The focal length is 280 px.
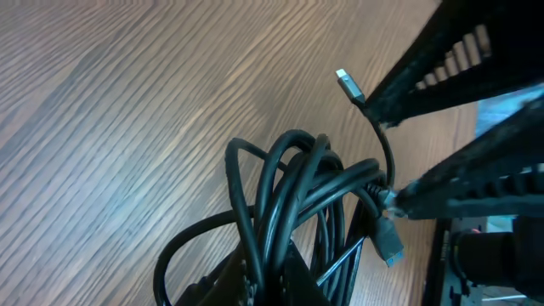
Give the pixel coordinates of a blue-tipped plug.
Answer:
(390,242)

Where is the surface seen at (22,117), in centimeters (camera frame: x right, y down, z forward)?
(-21.8, -3.1, 23.9)

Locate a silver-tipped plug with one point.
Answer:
[345,81]

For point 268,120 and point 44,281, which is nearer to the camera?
point 44,281

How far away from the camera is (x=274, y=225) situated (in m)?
0.087

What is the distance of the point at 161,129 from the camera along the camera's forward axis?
0.938ft

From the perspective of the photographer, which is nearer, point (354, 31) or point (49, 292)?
point (49, 292)

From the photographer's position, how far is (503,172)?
8.1 cm

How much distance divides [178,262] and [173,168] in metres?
0.090

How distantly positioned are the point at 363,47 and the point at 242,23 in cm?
21.8

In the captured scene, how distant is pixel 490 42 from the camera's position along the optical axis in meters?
0.111

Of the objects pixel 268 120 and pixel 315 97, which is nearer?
pixel 268 120

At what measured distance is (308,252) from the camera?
0.311 meters

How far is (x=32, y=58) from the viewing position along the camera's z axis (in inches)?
10.11

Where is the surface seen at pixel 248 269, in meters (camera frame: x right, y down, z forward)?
(-0.007, 0.032, 0.076)

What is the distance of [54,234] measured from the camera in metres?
0.223

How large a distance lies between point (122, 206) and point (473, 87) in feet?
0.888

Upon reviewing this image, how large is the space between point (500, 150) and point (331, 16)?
451 millimetres

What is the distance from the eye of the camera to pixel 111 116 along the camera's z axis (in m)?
0.269
